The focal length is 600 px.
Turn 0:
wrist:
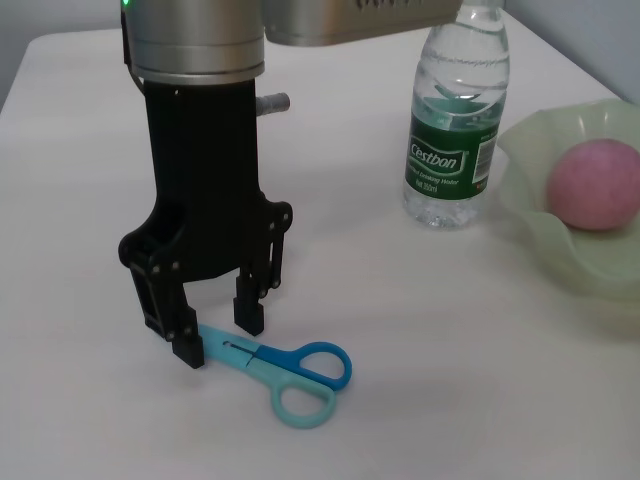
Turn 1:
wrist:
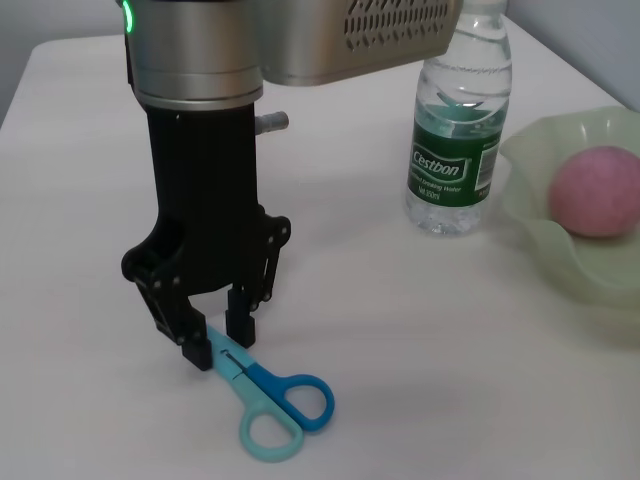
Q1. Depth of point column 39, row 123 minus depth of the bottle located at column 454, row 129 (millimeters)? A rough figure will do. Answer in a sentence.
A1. How much farther point column 39, row 123 is than the bottle located at column 454, row 129 from the camera: 186 mm.

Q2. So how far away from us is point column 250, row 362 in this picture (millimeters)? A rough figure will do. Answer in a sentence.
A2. Relative to the camera, point column 250, row 362 sits at a depth of 345 mm.

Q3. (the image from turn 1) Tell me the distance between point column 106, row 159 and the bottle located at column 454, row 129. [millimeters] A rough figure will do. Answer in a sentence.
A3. In the real scene, point column 106, row 159 and the bottle located at column 454, row 129 are separated by 305 mm, point to point.

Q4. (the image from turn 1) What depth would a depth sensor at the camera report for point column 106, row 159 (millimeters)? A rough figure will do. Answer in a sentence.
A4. The distance between the lens and point column 106, row 159 is 527 mm.

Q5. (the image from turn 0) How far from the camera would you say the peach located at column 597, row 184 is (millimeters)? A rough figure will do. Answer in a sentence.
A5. Looking through the camera, the peach located at column 597, row 184 is about 411 mm away.

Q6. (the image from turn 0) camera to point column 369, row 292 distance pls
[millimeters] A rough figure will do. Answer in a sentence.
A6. The picture puts point column 369, row 292 at a depth of 394 mm.

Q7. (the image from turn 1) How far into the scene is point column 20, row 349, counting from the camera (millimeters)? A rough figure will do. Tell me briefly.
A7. Point column 20, row 349 is at a depth of 359 mm.

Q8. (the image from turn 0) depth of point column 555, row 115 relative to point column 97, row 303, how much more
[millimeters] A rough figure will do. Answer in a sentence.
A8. From the viewpoint, point column 555, row 115 is farther than point column 97, row 303 by approximately 82 mm.

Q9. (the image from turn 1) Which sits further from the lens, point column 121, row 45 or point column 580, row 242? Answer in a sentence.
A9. Ranking point column 580, row 242 and point column 121, row 45 by depth, the farther comes out as point column 121, row 45.

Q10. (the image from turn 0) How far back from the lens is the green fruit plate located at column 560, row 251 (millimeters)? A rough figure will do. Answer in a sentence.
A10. The distance between the lens and the green fruit plate located at column 560, row 251 is 378 mm.

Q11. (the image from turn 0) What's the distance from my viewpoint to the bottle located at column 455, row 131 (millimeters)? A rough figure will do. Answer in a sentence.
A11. The picture puts the bottle located at column 455, row 131 at a depth of 392 mm.

